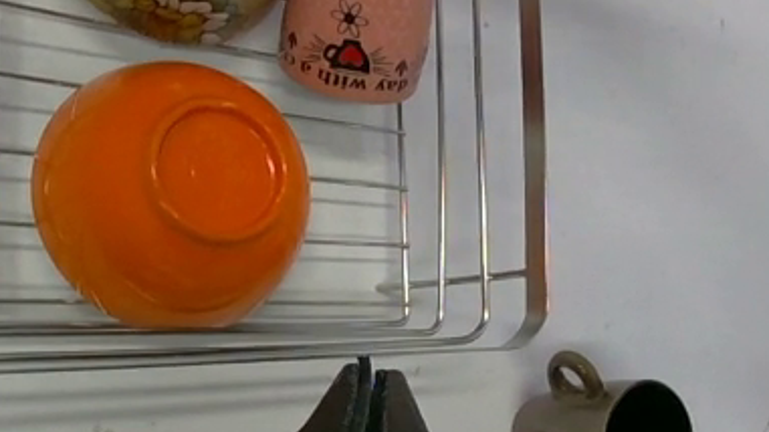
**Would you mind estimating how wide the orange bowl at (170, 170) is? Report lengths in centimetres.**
The span of the orange bowl at (170, 170) from edge to edge is 10.7 centimetres.

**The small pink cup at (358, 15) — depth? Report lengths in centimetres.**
From the lens, the small pink cup at (358, 15) is about 33.2 centimetres away.

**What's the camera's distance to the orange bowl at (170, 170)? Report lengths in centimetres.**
The orange bowl at (170, 170) has a depth from the camera of 29.0 centimetres.

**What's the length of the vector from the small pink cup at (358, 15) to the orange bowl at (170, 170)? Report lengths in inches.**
As the crow flies, the small pink cup at (358, 15) to the orange bowl at (170, 170) is 4.2 inches.

